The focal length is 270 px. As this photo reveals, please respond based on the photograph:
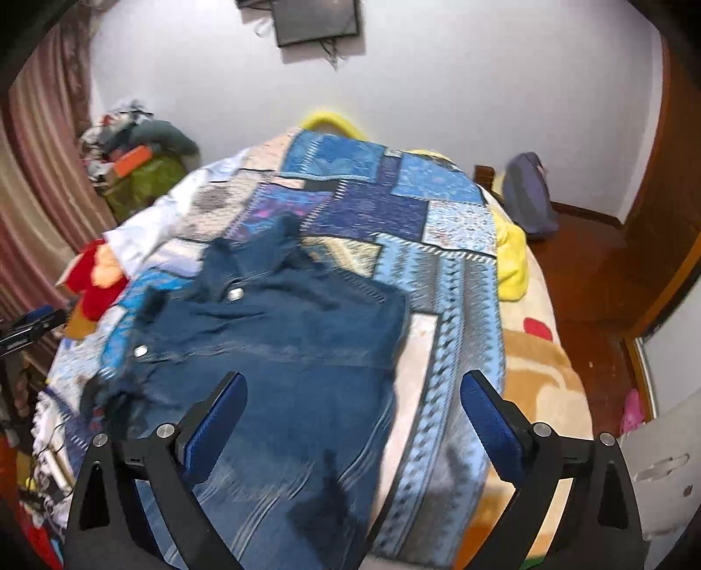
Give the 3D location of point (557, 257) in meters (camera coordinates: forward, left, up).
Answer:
(1.137, -1.110, 0.209)

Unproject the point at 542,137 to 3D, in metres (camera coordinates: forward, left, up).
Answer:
(1.043, -1.078, 0.899)

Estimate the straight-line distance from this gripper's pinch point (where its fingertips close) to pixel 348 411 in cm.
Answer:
12.7

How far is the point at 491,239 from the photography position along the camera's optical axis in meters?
0.398

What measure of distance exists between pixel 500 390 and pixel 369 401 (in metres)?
0.138

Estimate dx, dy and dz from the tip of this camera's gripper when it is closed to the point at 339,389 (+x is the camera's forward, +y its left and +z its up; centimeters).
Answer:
(11.8, 1.4, -5.3)

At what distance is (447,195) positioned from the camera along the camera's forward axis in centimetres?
50.5

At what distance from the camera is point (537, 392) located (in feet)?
0.752

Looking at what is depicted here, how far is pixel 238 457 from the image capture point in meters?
0.231

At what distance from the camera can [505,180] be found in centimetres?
121.0

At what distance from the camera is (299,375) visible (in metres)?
0.266

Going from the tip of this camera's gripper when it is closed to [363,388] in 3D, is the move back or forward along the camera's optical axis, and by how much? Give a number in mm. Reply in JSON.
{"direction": "forward", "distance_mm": 116}

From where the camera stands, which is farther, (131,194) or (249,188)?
(131,194)

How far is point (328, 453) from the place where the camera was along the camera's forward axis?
21.5 cm

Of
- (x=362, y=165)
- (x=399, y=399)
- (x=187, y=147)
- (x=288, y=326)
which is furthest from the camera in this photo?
(x=187, y=147)

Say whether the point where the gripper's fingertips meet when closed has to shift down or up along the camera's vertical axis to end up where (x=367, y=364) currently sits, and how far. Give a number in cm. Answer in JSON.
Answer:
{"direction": "down", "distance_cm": 3.1}

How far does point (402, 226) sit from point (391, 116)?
1101mm

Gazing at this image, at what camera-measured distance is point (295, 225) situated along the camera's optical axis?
37.8cm

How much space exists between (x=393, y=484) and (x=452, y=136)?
4.988ft

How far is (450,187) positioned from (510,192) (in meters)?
0.957

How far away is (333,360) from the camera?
27.0cm

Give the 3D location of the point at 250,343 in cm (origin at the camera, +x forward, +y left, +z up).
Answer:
(31.8, 12.8, -5.9)

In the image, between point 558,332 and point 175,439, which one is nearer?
point 175,439

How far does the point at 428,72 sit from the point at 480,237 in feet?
3.749

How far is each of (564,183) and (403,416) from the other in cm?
182.8

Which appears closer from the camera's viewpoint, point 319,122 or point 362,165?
point 362,165

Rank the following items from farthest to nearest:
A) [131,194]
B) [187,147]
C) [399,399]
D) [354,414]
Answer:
1. [187,147]
2. [131,194]
3. [399,399]
4. [354,414]
